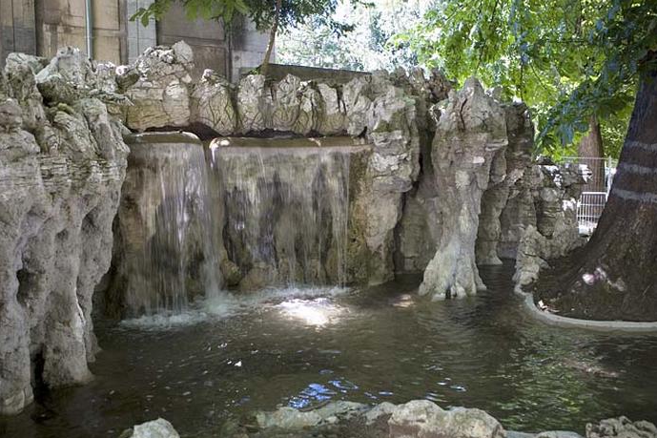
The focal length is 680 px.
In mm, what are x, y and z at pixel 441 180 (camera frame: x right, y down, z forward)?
(1873, -635, 11431)

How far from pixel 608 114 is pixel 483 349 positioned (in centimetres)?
346

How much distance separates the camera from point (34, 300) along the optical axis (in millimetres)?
6560

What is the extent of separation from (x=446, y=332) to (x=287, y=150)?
4127 mm

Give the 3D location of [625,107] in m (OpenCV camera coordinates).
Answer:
(3.79, -1.42, 8.81)

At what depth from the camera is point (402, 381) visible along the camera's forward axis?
6.99 meters

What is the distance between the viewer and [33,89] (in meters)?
6.50

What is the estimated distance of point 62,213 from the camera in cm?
669

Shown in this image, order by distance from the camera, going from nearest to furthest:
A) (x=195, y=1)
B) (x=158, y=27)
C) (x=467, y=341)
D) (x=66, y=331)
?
(x=195, y=1), (x=66, y=331), (x=467, y=341), (x=158, y=27)

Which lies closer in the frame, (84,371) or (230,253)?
(84,371)

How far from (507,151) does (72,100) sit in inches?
318

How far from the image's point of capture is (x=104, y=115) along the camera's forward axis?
7347 mm

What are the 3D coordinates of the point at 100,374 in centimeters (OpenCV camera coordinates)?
(-243, 166, 726)

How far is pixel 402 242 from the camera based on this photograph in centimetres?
1284

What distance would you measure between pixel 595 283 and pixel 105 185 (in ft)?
21.6

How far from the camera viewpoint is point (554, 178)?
14514 mm

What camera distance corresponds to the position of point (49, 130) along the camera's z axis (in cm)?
642

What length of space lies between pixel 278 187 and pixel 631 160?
5334 mm

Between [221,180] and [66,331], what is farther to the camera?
[221,180]

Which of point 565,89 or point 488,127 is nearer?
point 488,127

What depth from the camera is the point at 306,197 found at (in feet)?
37.7

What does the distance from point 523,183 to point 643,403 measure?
7.93 meters

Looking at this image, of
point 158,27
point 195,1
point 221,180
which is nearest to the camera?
point 195,1
